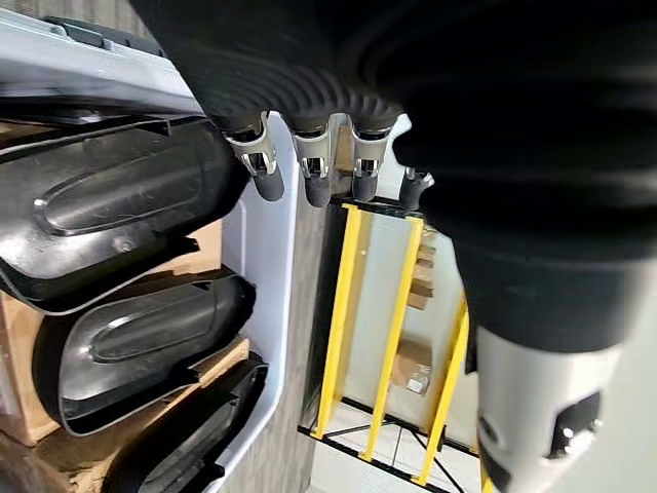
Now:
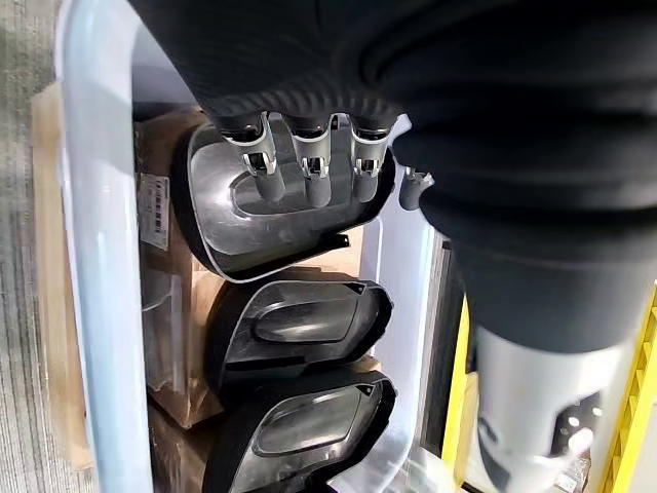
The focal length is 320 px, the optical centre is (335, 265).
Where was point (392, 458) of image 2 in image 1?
[263, 413]
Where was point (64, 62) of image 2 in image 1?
out of view
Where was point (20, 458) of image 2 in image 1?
out of view
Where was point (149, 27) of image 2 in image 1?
on the gripper
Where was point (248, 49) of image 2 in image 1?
on the gripper
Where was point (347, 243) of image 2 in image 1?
[196, 247]
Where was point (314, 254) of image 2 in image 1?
[158, 261]
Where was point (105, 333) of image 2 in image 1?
out of view
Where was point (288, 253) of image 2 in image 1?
[128, 262]
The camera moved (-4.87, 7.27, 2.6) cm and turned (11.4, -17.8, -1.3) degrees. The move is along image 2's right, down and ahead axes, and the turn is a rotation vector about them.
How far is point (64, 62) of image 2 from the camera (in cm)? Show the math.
In image 1: out of view, so can't triangulate
Depth by eye ~ 13.8 cm
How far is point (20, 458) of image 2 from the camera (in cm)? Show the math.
In image 1: out of view, so can't triangulate
Depth by eye ~ 46.8 cm
